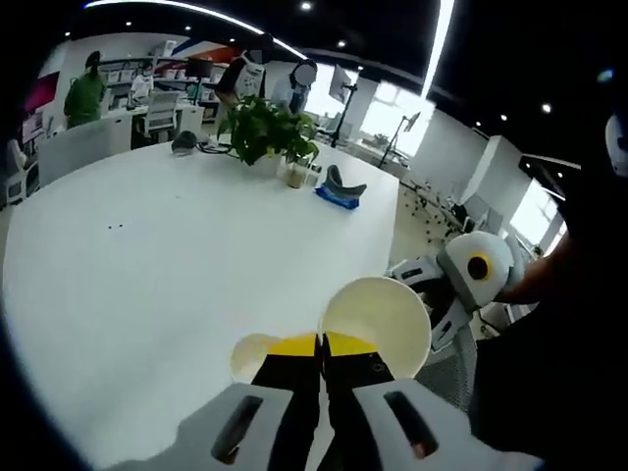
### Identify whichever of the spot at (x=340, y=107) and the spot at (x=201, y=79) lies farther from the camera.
spot at (x=340, y=107)

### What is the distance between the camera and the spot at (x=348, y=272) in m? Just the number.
0.50

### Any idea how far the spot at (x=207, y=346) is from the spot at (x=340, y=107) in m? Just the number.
5.88

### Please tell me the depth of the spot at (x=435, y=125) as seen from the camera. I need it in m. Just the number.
4.22

